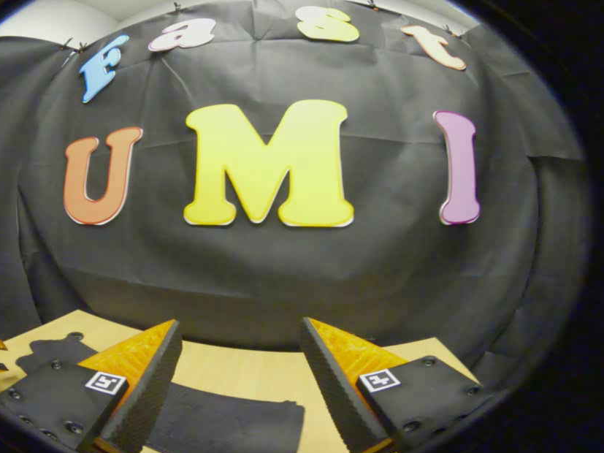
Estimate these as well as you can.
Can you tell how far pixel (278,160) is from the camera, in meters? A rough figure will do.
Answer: That's 0.48 meters.
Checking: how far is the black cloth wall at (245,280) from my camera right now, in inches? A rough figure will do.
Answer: Its depth is about 19 inches.
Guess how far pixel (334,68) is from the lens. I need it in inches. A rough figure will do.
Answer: Approximately 19 inches.
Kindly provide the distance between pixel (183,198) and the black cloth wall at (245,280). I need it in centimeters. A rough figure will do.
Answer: I get 26 centimeters.
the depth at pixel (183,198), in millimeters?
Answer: 480 millimeters.
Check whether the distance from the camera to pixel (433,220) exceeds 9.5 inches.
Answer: Yes
